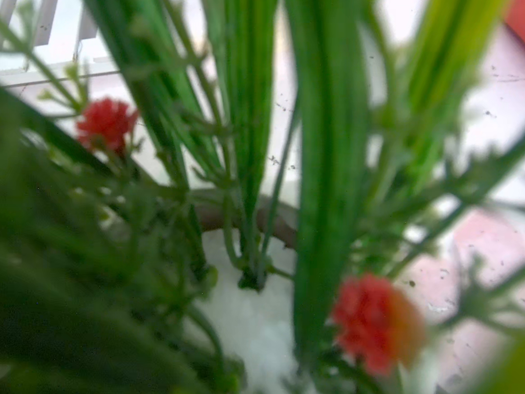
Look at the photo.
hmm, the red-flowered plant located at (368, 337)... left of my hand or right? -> right
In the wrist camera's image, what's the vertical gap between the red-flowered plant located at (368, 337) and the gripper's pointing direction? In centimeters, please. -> up 2.2
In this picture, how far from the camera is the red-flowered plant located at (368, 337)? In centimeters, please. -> 7.6
